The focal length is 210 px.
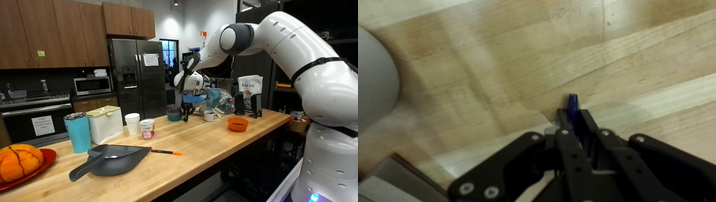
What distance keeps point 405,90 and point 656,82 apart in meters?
0.20

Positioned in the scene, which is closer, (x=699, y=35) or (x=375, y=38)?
(x=375, y=38)

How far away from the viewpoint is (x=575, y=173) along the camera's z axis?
0.08 metres

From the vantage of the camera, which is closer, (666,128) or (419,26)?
(419,26)

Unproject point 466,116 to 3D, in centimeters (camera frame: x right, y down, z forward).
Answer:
(-5.9, 1.3, 17.1)

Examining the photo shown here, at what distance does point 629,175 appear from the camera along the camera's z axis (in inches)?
3.28

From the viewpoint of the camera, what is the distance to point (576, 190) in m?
0.07

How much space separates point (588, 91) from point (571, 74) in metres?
0.02

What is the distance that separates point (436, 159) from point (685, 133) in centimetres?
23.4

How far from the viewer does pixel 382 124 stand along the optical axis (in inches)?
6.55

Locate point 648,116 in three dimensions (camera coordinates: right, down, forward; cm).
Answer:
(10.2, 1.4, 18.8)

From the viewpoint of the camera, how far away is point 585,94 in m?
0.17

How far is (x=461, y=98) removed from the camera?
16.5 cm

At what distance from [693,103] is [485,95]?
18.6cm

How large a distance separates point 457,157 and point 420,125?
0.04 m

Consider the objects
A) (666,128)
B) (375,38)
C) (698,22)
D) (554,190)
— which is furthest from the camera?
(666,128)

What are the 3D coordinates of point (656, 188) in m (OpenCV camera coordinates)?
(0.043, 0.032, 0.074)

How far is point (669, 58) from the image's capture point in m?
0.17

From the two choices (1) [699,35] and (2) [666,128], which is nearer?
(1) [699,35]

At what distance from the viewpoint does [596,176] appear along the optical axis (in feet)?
0.30

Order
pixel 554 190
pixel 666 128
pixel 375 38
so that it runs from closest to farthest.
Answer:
1. pixel 554 190
2. pixel 375 38
3. pixel 666 128

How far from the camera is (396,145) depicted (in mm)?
174

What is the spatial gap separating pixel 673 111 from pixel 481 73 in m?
0.17
